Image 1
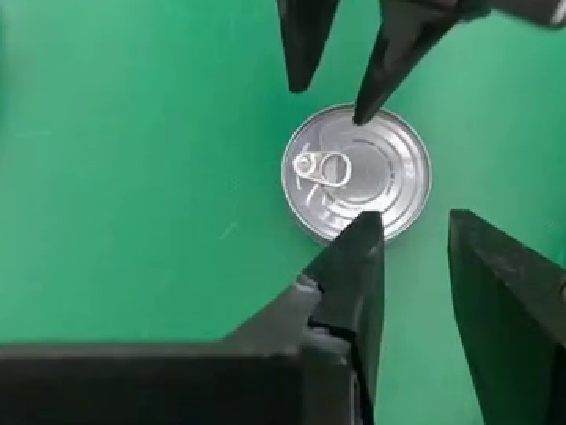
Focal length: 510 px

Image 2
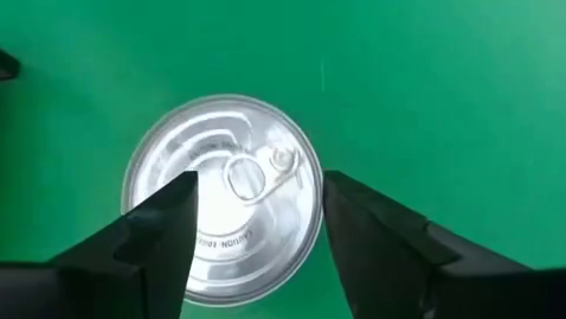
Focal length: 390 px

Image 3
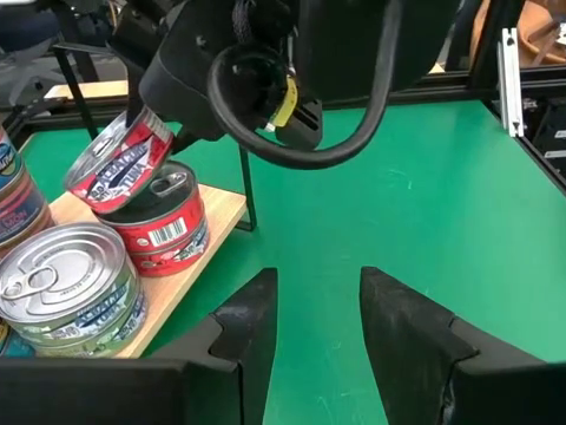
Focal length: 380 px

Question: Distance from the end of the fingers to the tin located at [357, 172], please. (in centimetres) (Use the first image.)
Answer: 17.6

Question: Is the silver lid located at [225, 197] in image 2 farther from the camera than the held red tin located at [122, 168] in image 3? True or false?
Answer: False.

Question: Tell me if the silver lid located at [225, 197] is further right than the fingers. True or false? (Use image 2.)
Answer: False.

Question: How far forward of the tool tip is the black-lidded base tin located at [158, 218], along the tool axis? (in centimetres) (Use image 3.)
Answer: 16.9

